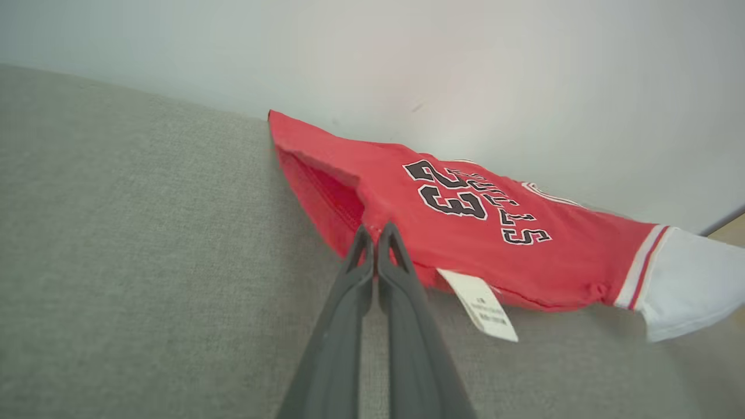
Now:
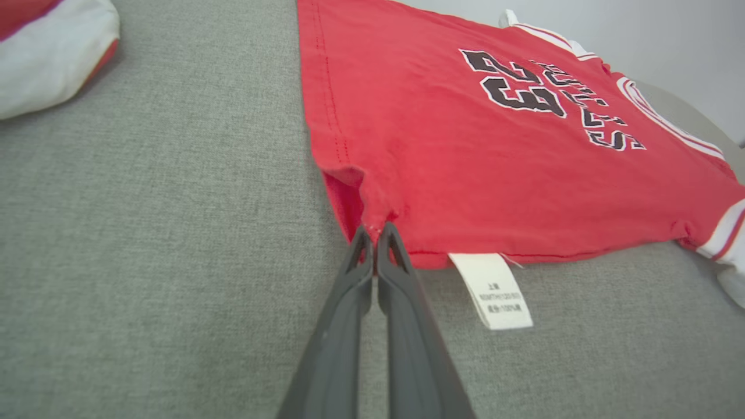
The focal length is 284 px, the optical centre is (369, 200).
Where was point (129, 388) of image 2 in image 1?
out of view
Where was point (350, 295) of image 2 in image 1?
on the gripper
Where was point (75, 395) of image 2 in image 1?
out of view
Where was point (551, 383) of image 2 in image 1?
out of view
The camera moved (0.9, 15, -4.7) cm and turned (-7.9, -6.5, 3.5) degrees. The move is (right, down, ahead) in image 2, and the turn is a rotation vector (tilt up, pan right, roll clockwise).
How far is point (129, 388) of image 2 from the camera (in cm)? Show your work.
Same point in image 1: out of view, so can't triangulate
Depth ~ 8.6 cm
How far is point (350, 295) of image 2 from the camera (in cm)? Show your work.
Same point in image 1: it moves with the camera, so can't triangulate
Depth ~ 6.9 cm
